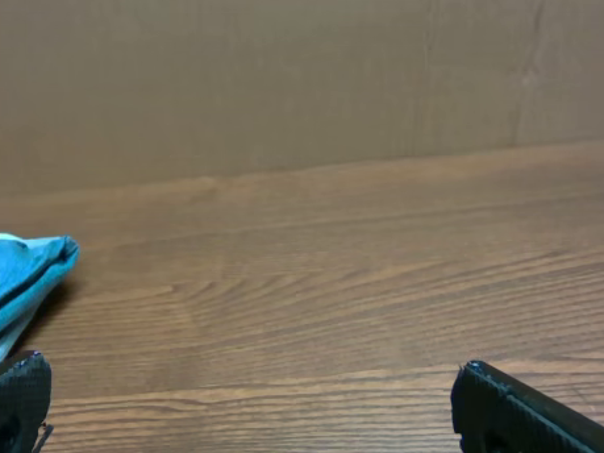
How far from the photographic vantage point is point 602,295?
0.368 metres

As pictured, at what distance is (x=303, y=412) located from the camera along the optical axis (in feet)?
0.909

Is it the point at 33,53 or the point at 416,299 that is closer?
the point at 416,299

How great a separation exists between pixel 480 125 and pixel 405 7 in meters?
0.200

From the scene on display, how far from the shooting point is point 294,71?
1.844 ft

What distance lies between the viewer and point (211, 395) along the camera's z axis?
28.8 cm

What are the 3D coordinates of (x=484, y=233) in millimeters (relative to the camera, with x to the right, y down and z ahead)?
(183, 7, 453)

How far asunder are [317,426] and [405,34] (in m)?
0.487

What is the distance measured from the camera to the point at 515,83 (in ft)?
2.010

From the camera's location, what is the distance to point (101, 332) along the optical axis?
0.342m

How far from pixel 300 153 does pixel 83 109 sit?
30.4 centimetres

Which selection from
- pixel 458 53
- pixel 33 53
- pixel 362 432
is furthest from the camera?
pixel 458 53

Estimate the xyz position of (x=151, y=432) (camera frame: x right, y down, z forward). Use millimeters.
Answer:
(-96, 132, 264)

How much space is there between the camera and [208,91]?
0.558 metres

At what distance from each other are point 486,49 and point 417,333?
429 mm

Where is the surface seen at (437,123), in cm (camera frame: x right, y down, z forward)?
(18.9, -14.6, 62.3)

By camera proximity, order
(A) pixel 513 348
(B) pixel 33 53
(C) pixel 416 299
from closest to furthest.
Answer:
(A) pixel 513 348 → (C) pixel 416 299 → (B) pixel 33 53

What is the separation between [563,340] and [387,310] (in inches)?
4.85

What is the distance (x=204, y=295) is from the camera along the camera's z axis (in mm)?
380

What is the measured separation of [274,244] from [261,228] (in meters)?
0.036

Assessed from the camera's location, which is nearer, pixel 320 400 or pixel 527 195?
pixel 320 400

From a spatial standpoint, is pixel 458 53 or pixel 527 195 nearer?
pixel 527 195

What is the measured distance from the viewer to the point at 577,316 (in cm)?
34.8
